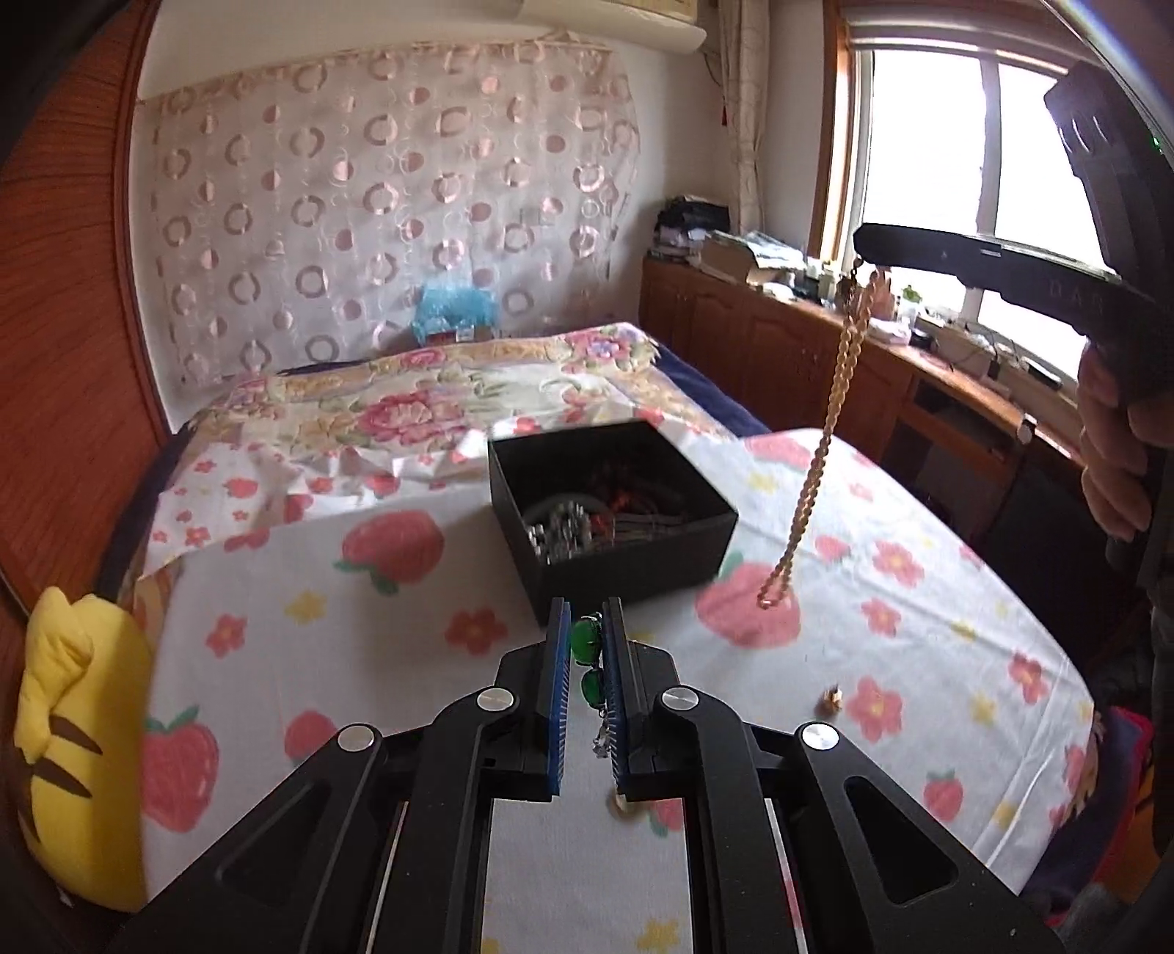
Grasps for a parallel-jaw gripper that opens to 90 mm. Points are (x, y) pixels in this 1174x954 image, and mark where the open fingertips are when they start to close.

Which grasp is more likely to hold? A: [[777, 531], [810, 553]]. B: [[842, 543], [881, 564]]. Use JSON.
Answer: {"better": "A", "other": "misses"}

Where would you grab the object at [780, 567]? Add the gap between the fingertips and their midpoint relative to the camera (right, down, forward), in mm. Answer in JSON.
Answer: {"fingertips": [[741, 526], [834, 551]], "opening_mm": 53, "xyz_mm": [105, 21, 217]}

